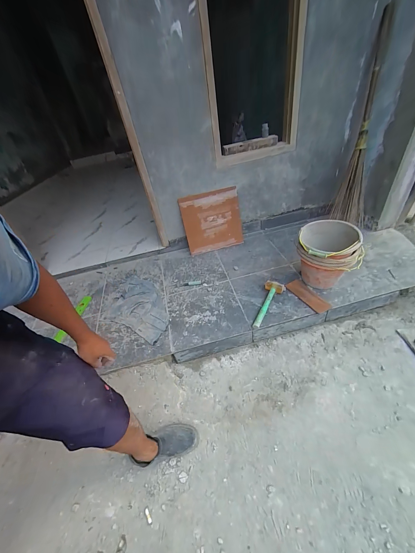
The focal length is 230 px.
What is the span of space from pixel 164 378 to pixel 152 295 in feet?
1.768

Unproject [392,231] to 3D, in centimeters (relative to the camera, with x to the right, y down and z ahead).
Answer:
(130.3, -31.7, 160.7)

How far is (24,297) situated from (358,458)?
1.126 m

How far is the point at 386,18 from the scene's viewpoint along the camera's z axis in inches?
45.39

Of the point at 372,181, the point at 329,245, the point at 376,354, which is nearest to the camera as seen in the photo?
the point at 376,354

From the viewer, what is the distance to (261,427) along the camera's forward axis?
2.924 feet

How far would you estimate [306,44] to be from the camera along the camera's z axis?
1.131 meters

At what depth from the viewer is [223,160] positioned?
1.486m

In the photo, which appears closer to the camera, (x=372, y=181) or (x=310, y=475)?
(x=310, y=475)

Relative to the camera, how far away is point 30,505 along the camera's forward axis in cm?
78.0

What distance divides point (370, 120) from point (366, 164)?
0.245 metres

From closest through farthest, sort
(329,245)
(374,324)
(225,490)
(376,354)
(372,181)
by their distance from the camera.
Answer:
1. (225,490)
2. (376,354)
3. (374,324)
4. (329,245)
5. (372,181)

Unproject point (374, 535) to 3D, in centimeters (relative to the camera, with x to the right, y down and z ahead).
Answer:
(51.9, 80.6, 68.4)

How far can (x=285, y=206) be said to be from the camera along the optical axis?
1737 millimetres

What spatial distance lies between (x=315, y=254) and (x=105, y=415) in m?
1.013

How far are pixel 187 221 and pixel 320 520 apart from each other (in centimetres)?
156.4

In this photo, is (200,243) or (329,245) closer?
(329,245)

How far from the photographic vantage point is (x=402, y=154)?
1.343m

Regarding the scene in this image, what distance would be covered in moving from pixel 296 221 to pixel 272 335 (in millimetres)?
1046

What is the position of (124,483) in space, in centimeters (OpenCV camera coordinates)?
(-30.4, 76.0, 81.3)

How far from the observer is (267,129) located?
145.0cm

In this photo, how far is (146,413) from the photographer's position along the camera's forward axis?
95.5 cm

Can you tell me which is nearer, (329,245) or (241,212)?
(329,245)
